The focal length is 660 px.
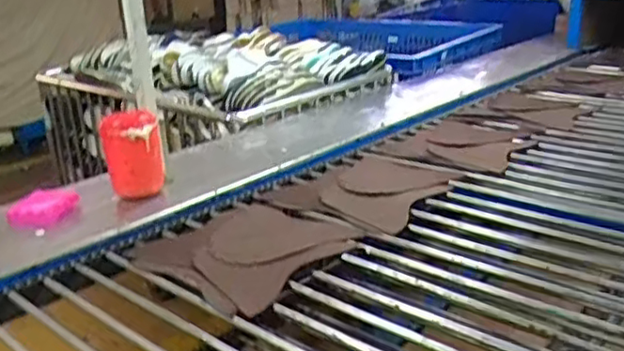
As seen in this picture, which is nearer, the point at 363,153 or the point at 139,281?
the point at 139,281

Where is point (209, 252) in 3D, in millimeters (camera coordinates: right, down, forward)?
(-169, 127, 1074)

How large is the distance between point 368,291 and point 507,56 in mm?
1749

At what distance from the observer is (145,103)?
1.380 metres

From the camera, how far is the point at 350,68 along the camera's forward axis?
2.075m

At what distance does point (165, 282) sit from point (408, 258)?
0.380 meters

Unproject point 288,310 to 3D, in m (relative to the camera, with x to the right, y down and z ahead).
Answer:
(-0.032, 0.188, 0.913)

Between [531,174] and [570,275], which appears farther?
[531,174]

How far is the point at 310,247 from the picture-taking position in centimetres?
107.1

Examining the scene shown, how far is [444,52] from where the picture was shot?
2.368 m

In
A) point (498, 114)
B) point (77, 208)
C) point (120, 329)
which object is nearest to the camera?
point (120, 329)

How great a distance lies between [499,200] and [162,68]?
4.001 feet

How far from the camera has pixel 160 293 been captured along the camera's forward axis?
3.224ft

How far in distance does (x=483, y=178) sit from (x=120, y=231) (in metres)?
0.725

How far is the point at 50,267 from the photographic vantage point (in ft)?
3.536

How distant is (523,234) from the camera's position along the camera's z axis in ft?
3.637

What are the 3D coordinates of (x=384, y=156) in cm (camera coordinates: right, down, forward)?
(16.7, -4.4, 150.0)

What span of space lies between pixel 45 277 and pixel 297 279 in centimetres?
41.4

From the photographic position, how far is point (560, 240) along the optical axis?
1.064 metres

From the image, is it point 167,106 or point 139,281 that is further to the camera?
point 167,106

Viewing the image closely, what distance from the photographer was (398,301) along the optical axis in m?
0.926

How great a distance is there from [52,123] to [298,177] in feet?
4.602

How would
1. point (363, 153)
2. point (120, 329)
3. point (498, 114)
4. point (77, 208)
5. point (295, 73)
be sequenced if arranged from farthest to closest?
point (295, 73), point (498, 114), point (363, 153), point (77, 208), point (120, 329)
